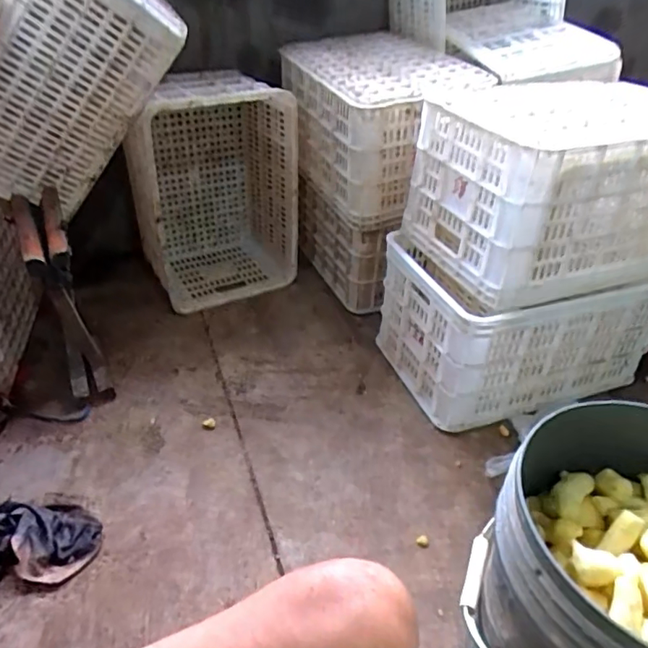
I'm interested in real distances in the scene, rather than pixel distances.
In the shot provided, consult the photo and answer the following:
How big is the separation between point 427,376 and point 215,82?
89.3 cm

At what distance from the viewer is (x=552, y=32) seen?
135.3cm

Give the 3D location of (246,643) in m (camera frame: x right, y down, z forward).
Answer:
(-0.045, 0.185, 0.310)

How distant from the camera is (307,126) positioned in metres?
1.346

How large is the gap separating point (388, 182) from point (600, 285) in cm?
49.1

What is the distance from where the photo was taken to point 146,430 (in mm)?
1077

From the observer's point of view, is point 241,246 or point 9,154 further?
point 241,246

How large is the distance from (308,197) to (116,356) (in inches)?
26.40

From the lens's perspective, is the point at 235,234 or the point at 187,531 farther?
the point at 235,234

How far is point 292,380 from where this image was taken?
119.4cm

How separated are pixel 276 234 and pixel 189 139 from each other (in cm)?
34.6

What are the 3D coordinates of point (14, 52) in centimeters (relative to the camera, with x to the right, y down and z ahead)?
(-58.0, -50.8, 100.1)

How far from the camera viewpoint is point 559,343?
1.052 m

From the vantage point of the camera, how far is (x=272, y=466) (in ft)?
3.323

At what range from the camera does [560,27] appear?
1345 mm

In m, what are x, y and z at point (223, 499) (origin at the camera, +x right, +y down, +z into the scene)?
(-0.179, 0.311, 0.947)

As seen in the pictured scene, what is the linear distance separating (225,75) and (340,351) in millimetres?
766

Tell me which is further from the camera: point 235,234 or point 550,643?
point 235,234

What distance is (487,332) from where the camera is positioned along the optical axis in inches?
36.44

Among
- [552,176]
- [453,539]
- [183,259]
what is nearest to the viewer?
[552,176]

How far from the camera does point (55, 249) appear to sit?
94.1 centimetres

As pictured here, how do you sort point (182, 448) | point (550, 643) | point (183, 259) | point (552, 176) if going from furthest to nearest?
point (183, 259) → point (182, 448) → point (552, 176) → point (550, 643)

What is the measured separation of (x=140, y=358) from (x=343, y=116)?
733mm
